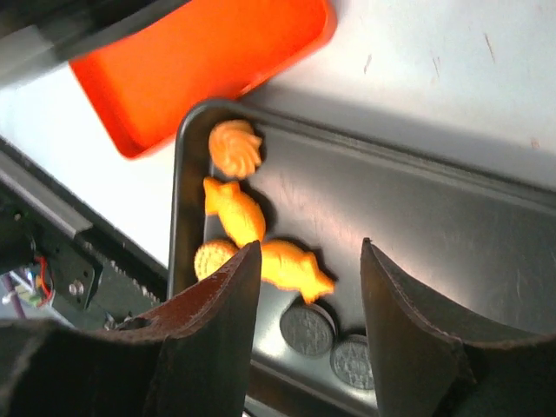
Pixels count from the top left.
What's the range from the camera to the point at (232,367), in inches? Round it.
4 in

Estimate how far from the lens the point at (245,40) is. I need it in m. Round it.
0.25 m

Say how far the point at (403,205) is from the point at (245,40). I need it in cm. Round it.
15 cm

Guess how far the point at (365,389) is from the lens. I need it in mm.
284 mm

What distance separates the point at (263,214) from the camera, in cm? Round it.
28 cm

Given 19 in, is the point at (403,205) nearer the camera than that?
Yes

